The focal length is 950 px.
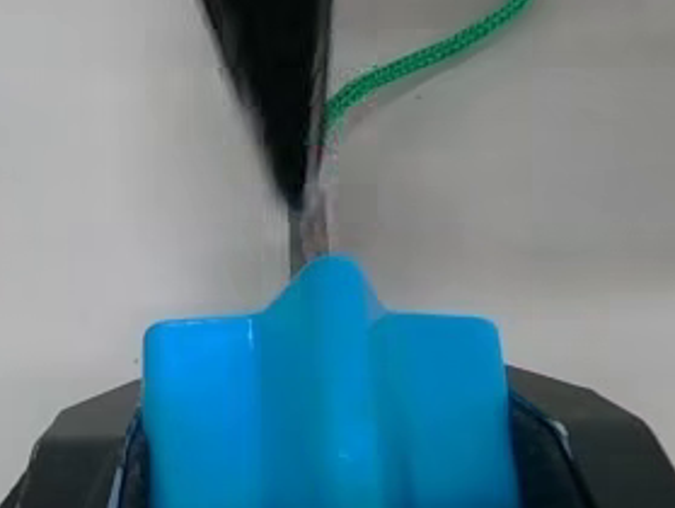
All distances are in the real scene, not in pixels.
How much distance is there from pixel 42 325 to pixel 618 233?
0.068 metres

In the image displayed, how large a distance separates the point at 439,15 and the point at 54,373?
0.228 feet

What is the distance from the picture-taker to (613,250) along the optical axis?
115mm

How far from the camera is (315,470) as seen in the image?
0.071m

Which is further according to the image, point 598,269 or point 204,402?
point 598,269

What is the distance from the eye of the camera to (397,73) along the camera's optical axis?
12.4 cm

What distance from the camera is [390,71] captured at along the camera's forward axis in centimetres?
12.4

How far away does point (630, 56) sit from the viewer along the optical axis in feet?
0.425

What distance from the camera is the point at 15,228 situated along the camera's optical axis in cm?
11.1

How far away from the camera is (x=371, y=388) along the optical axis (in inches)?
2.94

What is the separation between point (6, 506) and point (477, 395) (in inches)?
1.57

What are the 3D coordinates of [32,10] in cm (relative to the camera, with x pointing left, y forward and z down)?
(4.2, 12.8, -3.3)

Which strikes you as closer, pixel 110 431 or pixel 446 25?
pixel 110 431

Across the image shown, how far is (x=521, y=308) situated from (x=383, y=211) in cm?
2.0

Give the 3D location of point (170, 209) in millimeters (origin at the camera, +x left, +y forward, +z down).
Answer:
(20, 114, -5)

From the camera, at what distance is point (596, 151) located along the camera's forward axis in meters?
0.122

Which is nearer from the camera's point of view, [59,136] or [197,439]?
[197,439]

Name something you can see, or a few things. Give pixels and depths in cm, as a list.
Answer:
- blue block (322, 480): 7.0 cm
